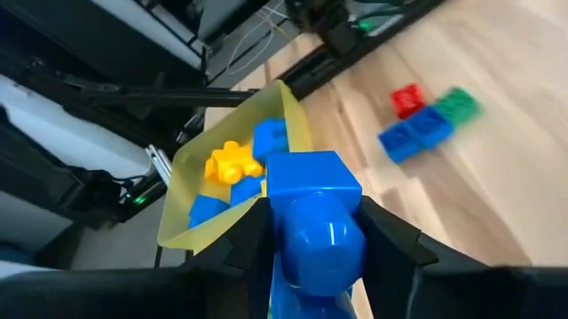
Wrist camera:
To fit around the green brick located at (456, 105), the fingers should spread 34 mm.
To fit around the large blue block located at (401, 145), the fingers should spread 32 mm.
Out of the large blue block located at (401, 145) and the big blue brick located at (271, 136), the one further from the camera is the big blue brick.
